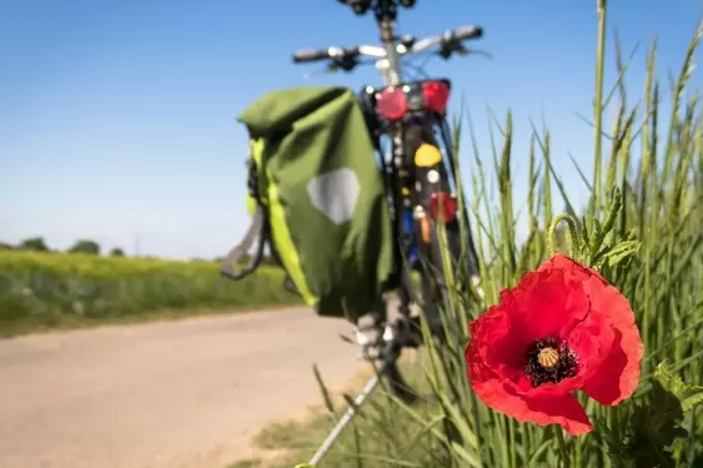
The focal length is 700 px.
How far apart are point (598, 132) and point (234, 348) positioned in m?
5.56

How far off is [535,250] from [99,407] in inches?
131

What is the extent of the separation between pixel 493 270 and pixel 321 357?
459 cm

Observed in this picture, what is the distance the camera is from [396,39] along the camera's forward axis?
281 cm

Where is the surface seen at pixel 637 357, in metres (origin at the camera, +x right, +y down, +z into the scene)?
(0.20, 0.09, 0.50)

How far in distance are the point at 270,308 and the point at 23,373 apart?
578cm

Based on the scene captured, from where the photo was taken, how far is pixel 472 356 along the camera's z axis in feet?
1.69

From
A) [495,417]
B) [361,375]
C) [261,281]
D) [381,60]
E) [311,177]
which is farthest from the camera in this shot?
[261,281]

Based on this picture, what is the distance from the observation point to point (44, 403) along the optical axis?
150 inches

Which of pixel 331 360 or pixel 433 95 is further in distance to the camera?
pixel 331 360

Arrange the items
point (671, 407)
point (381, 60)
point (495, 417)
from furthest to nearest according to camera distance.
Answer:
point (381, 60), point (495, 417), point (671, 407)

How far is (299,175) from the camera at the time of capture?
2054 millimetres

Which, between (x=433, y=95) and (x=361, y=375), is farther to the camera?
(x=361, y=375)

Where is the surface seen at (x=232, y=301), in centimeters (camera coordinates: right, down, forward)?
(-174, 99, 1028)

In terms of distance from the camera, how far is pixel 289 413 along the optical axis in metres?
3.65

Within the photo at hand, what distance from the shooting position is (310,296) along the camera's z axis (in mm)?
2119

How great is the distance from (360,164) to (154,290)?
756 cm

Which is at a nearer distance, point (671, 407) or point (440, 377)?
point (671, 407)

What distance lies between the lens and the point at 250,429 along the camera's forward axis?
3.39m

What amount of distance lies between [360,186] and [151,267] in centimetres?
1104

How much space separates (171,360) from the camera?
209 inches

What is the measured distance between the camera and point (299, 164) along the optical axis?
2.07 metres

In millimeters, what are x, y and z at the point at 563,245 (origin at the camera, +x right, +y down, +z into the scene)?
(368, 19, 1213)
